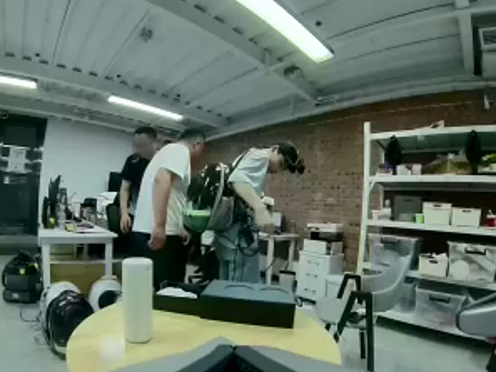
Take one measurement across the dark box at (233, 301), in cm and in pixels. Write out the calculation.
True span: about 24.3 cm
Opposite edges: (200, 298), (295, 308)
Apparent span = sqrt((295 - 200)^2 + (308 - 298)^2) = 96 px
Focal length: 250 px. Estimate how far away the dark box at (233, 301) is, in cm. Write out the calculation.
Depth = focal length * true span / apparent span = 250 * 24.3 / 96 = 63.3 cm
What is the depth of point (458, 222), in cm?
174.7
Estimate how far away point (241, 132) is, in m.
4.62
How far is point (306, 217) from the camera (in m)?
3.56
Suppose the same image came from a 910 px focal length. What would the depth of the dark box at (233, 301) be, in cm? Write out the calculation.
Depth = focal length * true span / apparent span = 910 * 24.3 / 96 = 230.3 cm
